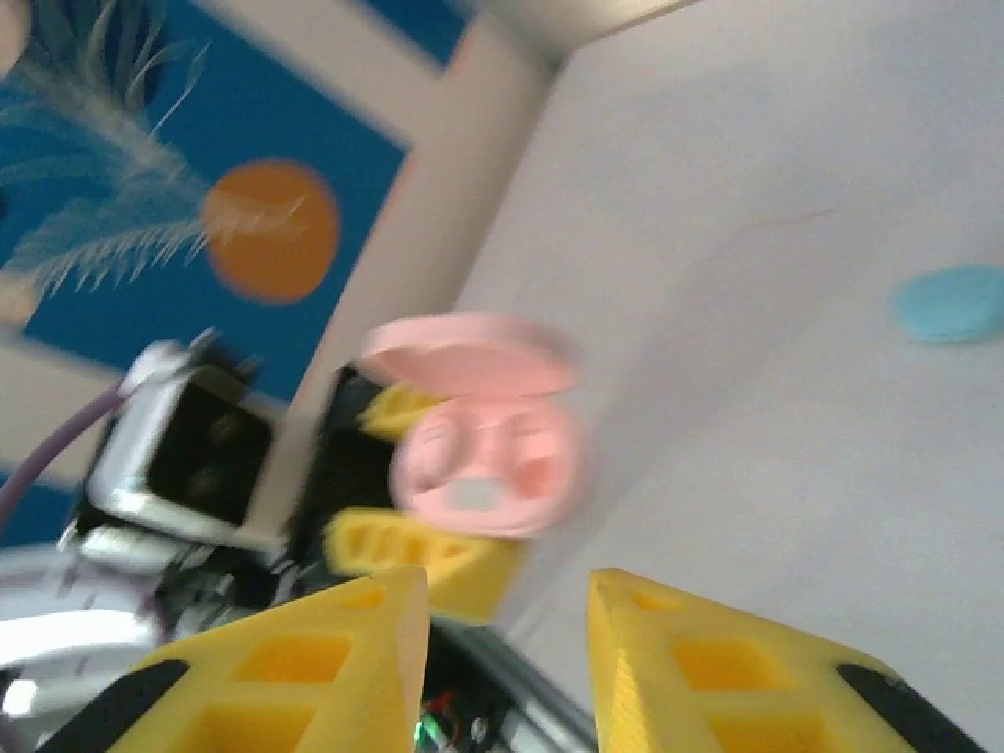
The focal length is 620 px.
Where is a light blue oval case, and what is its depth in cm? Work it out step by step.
Position in the image: (953, 305)
Edge pixels: (949, 269), (949, 342)
Span in pixels = 342 - 269 = 73 px
Physical span ≈ 4.4 cm
Distance = focal length · physical span / span in pixels = 620 · 4.4 / 73 = 37.4 cm
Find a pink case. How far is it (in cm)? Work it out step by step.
Position in the image: (496, 364)
Edge pixels: (464, 312), (484, 534)
Span in pixels = √((484 - 464)² + (534 - 312)²) = 223 px
Physical span ≈ 5.8 cm
Distance = focal length · physical span / span in pixels = 620 · 5.8 / 223 = 16.1 cm
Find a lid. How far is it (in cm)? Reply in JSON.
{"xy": [447, 353], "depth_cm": 16.4}
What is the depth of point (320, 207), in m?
0.76
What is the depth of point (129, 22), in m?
0.62
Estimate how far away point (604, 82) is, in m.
0.77
